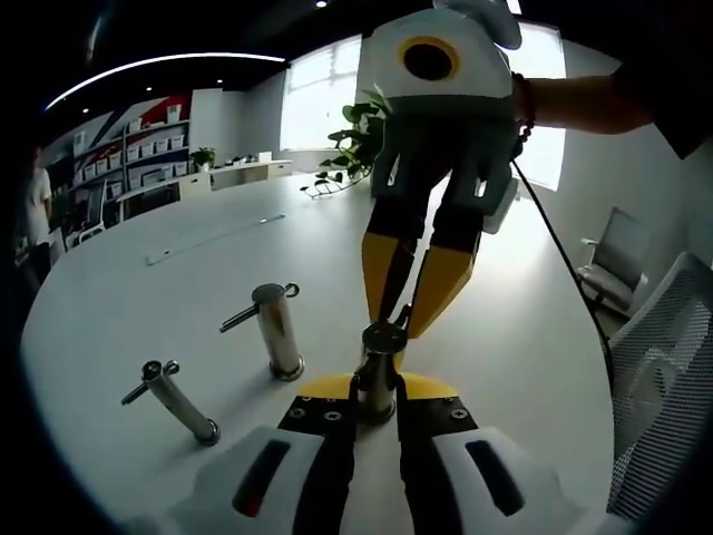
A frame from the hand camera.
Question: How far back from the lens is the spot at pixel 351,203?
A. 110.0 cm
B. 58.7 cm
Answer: B

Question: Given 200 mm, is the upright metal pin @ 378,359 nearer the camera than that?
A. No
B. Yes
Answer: B

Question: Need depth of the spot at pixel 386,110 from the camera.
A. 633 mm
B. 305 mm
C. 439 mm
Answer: A

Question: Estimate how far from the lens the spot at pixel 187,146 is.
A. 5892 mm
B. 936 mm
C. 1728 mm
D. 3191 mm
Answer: D

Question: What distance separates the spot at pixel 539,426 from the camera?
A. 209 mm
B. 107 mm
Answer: B

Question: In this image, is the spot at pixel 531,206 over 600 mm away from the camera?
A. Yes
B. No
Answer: A

